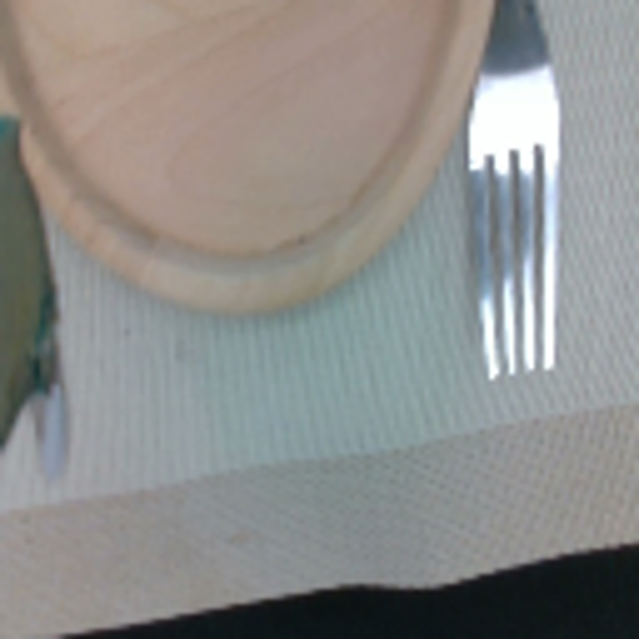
<question>please estimate depth for the point at [302, 62]</question>
<answer>Roughly 14.6 centimeters.</answer>
<question>Can you tell how far the point at [257, 491] is from the camera?</question>
<answer>Roughly 19.9 centimeters.</answer>
<question>Camera-to-plate seen at [252, 152] range?</question>
<answer>Roughly 15.4 centimeters.</answer>
<question>From where this photo was taken, how far away is the point at [307, 312]?</question>
<answer>Roughly 17.9 centimeters.</answer>
<question>Depth-wise, the point at [431, 282] or the point at [57, 137]: which comes first?</question>
<answer>The point at [57, 137].</answer>
<question>Find the real distance, not the image one, between the point at [302, 62] and the plate seen at [252, 152].</question>
<answer>Roughly 2.1 centimeters.</answer>
<question>Where along the depth axis is the point at [366, 371], counting from the camera?</question>
<answer>Roughly 18.5 centimeters.</answer>
<question>Depth to the point at [496, 396], please.</question>
<answer>Roughly 18.9 centimeters.</answer>
